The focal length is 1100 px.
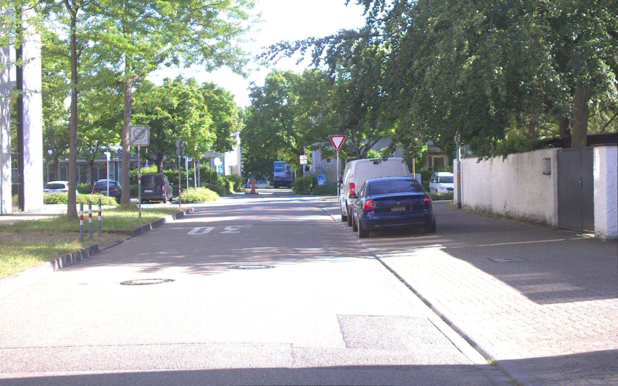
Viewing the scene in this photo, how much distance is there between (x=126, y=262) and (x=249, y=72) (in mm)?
25986

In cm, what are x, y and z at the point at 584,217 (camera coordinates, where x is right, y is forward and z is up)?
(596, 2368, -60)

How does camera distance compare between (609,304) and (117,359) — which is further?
(609,304)

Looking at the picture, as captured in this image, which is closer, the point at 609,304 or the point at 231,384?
the point at 231,384

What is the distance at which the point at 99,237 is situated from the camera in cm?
2598

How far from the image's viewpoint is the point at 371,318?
38.8 feet

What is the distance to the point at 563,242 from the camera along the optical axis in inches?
858

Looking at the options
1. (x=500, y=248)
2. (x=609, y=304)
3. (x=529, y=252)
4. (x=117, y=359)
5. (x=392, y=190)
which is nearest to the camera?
(x=117, y=359)

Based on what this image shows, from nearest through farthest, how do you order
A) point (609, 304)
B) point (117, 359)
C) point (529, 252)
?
point (117, 359)
point (609, 304)
point (529, 252)

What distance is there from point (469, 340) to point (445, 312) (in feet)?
6.68

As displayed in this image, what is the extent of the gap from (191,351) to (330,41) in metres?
14.7

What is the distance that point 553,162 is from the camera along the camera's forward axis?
1017 inches

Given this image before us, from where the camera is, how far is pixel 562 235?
2360 centimetres

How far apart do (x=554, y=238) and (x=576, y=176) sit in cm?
220

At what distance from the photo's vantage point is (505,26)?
23.2 m

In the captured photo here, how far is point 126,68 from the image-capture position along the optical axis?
40.9 m

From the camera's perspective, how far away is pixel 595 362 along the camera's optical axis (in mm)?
8848

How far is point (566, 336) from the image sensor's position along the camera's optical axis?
10243mm

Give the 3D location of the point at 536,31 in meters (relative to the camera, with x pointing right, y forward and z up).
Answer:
(4.34, 20.86, 2.96)

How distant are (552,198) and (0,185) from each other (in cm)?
2245

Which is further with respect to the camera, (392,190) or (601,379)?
(392,190)

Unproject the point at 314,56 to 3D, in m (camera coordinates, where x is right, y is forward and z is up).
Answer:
(0.17, 23.56, 2.82)

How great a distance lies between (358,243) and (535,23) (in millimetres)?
6445
